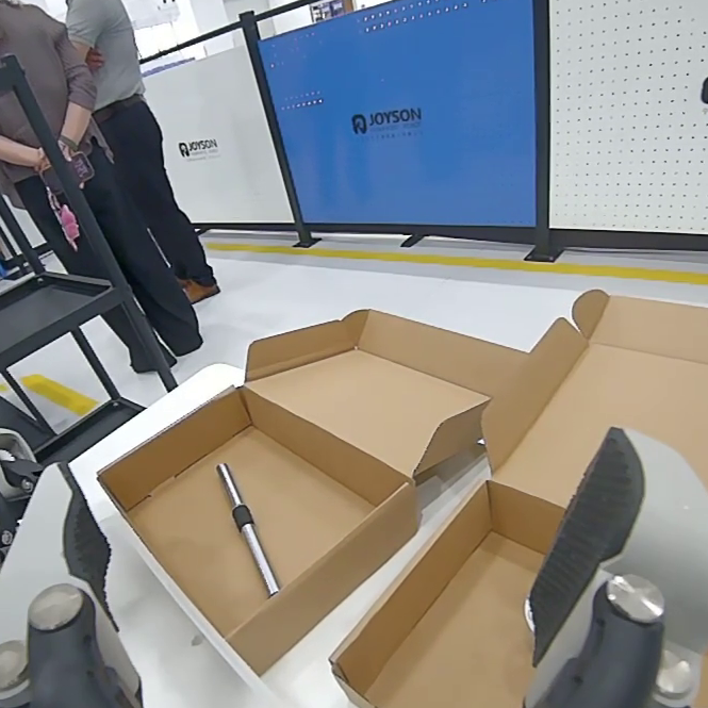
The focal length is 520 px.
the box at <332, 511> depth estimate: 21.2in
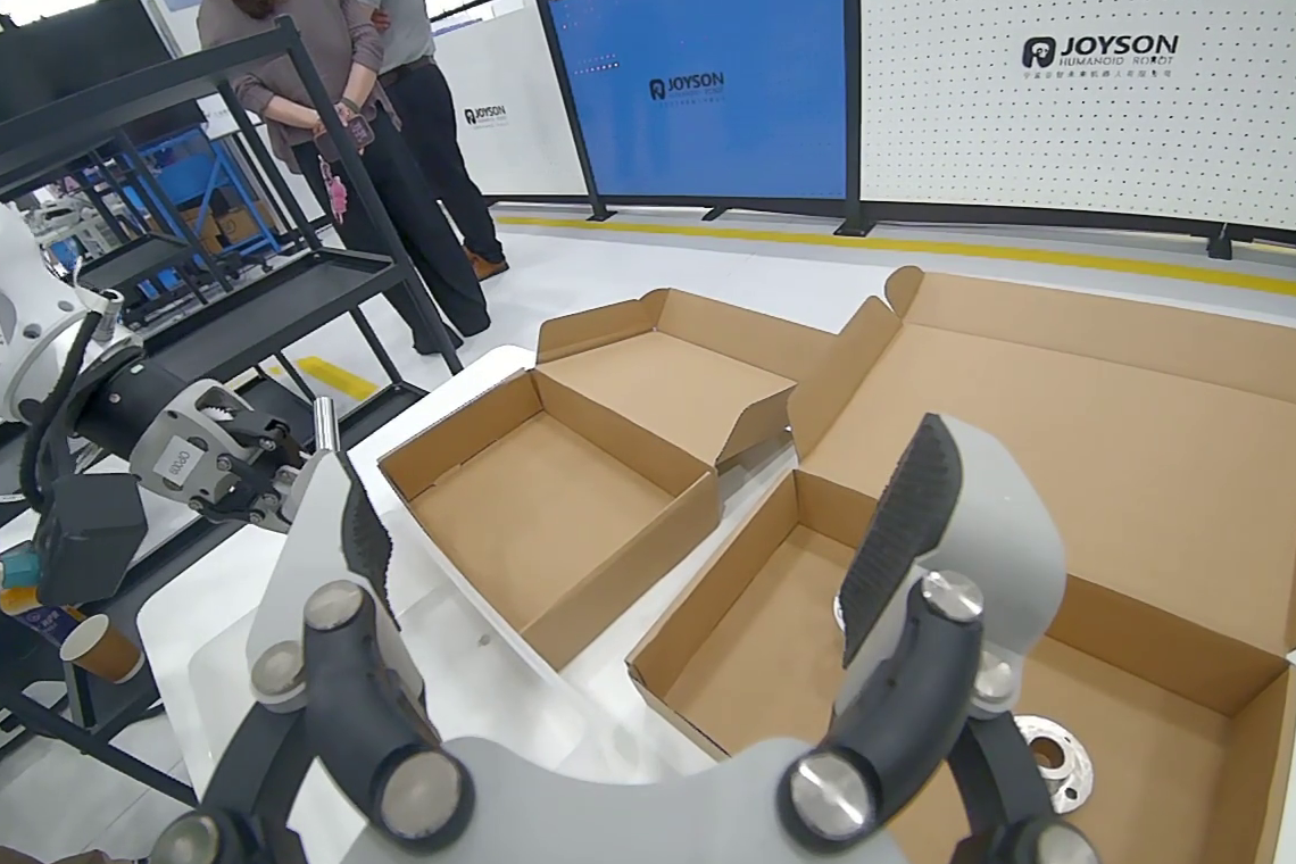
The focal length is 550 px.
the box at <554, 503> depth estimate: 22.1in
